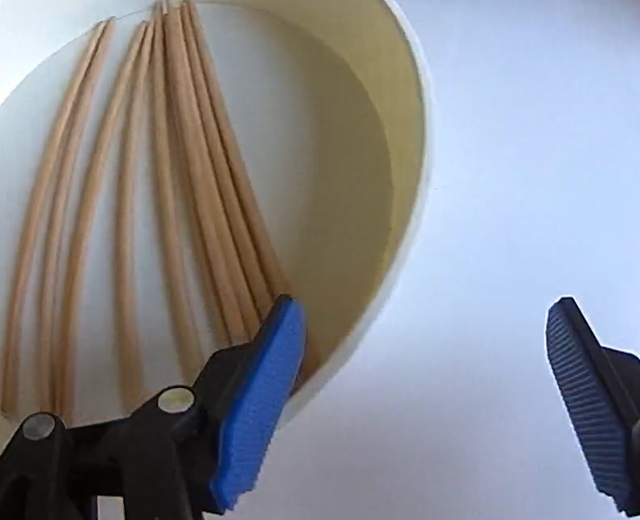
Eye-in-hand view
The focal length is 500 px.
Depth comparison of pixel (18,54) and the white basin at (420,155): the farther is pixel (18,54).
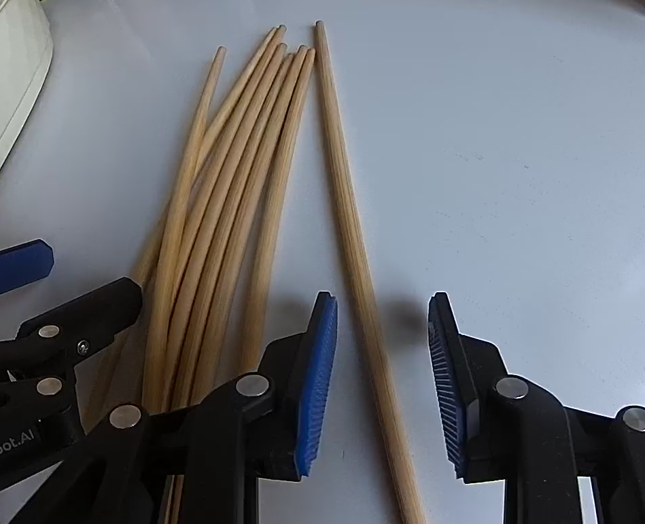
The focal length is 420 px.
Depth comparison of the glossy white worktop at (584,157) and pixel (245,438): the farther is the glossy white worktop at (584,157).
